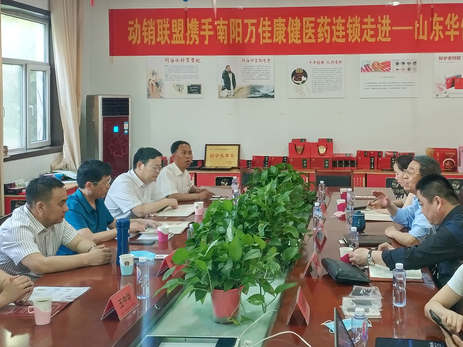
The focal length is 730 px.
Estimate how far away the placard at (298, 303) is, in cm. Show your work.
Opposite edges: (301, 286), (296, 325)
Actual size ~ 16.6 cm
Size in pixels = sqrt((301 - 296)**2 + (325 - 286)**2) = 39 px
Distance = focal length * actual size / size in pixels = 730 * 16.6 / 39 = 310.7 cm
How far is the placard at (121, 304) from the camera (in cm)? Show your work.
Opposite edges: (101, 320), (133, 292)
Actual size ~ 17.7 cm
Size in pixels = sqrt((133 - 101)**2 + (320 - 292)**2) = 43 px
Distance = focal length * actual size / size in pixels = 730 * 17.7 / 43 = 300.5 cm
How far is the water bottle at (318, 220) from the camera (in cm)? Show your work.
Opposite edges: (317, 201), (319, 239)
Actual size ~ 27.4 cm
Size in pixels = sqrt((319 - 317)**2 + (239 - 201)**2) = 38 px
Distance = focal length * actual size / size in pixels = 730 * 27.4 / 38 = 526.4 cm
